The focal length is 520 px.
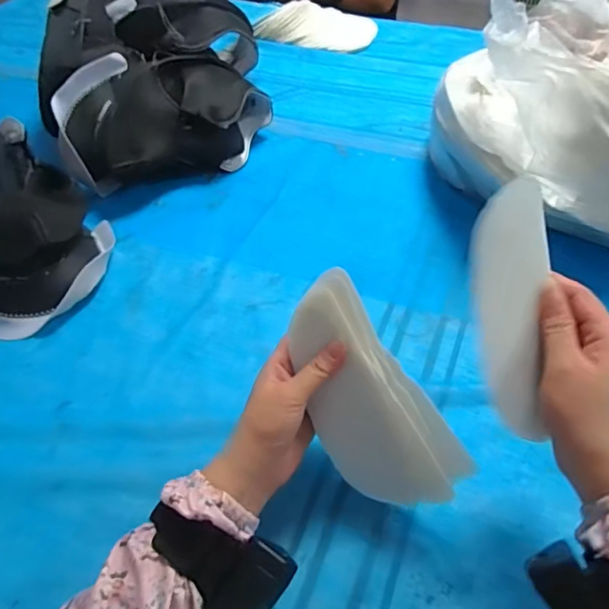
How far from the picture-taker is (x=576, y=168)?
20.91 inches

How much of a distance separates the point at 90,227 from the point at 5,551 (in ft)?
1.272

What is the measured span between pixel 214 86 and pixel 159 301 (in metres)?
0.317

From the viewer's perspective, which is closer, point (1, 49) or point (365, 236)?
point (365, 236)

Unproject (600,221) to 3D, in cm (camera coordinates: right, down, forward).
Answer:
(29.8, -8.4, 52.8)

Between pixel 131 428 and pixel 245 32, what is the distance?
2.239 ft

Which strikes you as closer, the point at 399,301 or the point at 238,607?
the point at 238,607

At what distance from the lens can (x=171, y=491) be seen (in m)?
0.356

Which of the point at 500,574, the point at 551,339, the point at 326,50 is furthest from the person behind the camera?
the point at 326,50

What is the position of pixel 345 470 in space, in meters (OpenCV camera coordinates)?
(0.032, 0.130, 0.410)

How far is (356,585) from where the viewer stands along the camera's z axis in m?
0.385

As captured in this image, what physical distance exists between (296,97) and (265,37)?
24.5 centimetres

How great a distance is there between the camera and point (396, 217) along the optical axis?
66.0 centimetres

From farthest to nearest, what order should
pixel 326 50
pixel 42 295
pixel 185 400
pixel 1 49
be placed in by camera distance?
pixel 1 49
pixel 326 50
pixel 42 295
pixel 185 400

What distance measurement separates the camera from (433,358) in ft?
1.698

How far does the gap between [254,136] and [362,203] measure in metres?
0.215

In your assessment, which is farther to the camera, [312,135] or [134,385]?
[312,135]

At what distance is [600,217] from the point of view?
1.730ft

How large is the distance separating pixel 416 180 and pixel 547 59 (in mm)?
241

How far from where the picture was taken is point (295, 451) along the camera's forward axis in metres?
0.392

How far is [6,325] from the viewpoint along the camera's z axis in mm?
556

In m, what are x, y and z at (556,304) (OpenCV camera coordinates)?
(0.164, 0.000, 0.341)

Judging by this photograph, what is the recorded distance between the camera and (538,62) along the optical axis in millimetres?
496
